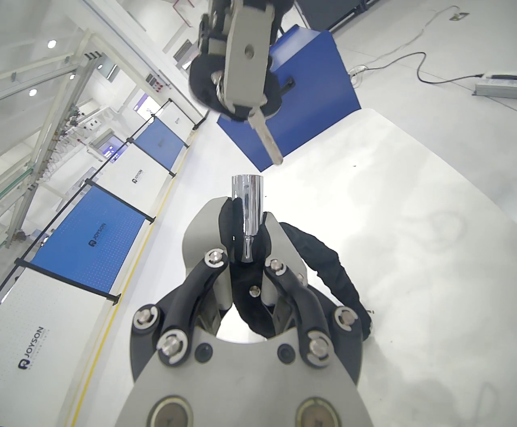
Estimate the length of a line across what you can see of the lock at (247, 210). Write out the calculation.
Actual size ≈ 5.1 cm
Opposite edges: (247, 174), (247, 261)
Size in the image = 261 − 174 = 87 px
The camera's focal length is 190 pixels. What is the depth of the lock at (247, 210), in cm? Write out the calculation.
Distance from the camera = focal length × actual size / size in the image = 190 × 5.1 / 87 = 11.1 cm
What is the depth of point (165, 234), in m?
2.692
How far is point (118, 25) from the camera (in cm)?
372.3
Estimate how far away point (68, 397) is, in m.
1.763
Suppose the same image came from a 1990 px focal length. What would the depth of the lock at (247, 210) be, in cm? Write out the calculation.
Distance from the camera = focal length × actual size / size in the image = 1990 × 5.1 / 87 = 116.7 cm
